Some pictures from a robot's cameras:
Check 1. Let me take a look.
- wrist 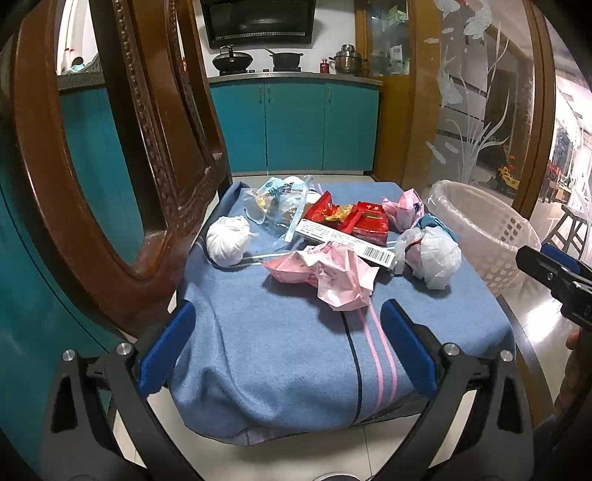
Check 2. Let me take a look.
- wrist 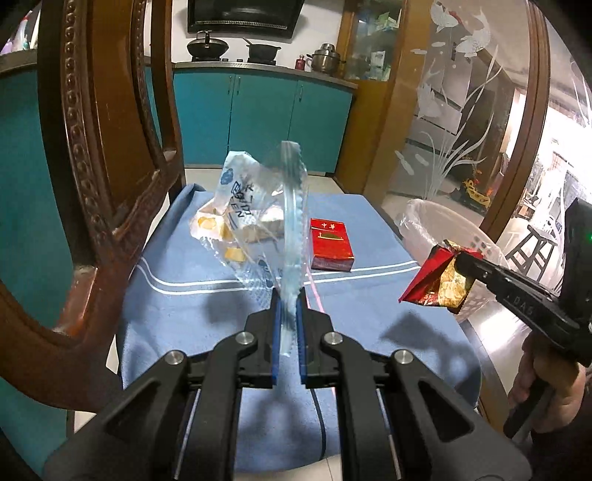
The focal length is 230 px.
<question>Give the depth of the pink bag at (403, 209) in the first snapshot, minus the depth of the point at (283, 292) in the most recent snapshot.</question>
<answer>207 mm.</answer>
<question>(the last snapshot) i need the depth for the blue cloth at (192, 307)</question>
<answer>Around 221 mm.</answer>
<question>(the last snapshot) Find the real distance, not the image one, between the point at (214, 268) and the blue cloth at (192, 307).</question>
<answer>Around 64 mm.</answer>
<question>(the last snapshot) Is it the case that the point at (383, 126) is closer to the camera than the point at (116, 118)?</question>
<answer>No.</answer>
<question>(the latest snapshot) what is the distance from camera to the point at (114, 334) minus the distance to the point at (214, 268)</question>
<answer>Around -153 mm.</answer>
